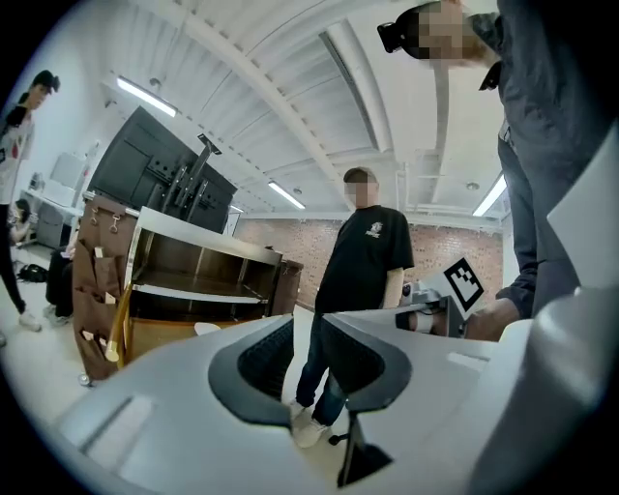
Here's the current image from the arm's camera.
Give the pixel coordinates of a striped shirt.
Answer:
No striped shirt in view.
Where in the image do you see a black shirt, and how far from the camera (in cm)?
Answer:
(368, 252), 63 cm
